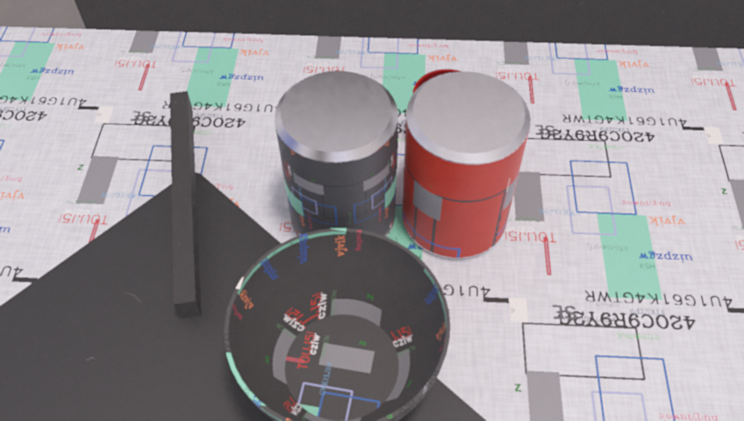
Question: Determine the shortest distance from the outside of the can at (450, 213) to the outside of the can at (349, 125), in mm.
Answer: 5

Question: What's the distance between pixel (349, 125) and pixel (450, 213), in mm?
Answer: 86

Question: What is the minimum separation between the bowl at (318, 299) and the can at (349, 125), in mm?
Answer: 16

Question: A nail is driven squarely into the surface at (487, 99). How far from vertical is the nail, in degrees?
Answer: 0

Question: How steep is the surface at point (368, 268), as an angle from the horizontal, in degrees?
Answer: 67

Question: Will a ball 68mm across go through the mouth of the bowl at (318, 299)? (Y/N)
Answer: Y

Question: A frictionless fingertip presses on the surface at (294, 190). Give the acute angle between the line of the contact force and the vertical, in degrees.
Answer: 90

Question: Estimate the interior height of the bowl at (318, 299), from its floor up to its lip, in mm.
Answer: 59

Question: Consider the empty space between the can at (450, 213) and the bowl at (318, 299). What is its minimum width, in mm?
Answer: 38

